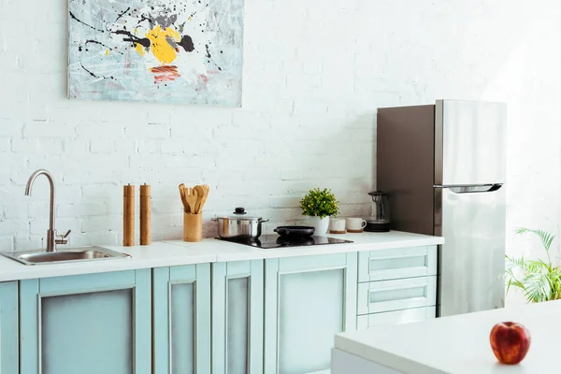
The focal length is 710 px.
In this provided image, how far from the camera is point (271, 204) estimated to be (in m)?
4.24

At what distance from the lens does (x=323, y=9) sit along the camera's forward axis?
4.40m

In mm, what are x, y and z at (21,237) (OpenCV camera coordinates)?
(-1250, 246, 3445)

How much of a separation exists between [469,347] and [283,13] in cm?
283

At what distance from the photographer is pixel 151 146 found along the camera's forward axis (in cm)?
380

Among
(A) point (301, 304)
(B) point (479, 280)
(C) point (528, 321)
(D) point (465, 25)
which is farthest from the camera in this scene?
(D) point (465, 25)

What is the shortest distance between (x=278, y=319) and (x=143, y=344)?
732 millimetres

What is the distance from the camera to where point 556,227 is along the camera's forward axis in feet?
18.6

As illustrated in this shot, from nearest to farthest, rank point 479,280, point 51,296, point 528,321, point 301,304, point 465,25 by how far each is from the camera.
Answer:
1. point 528,321
2. point 51,296
3. point 301,304
4. point 479,280
5. point 465,25

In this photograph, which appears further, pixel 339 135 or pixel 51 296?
pixel 339 135

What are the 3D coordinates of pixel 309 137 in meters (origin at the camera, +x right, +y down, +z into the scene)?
(0.18, -0.30, 4.39)

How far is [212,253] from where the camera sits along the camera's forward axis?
3336mm

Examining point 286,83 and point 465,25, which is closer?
point 286,83

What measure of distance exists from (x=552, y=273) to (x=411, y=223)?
4.06 feet

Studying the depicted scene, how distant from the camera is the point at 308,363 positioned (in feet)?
12.1

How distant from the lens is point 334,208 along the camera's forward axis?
4.15 meters

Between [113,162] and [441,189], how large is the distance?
1873 millimetres

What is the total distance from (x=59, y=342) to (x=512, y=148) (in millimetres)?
3764

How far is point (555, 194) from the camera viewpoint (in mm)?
5680

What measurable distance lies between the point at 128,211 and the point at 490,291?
2266 mm

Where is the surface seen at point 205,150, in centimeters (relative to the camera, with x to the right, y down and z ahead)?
(-42, -21, 398)

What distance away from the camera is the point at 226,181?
4066mm
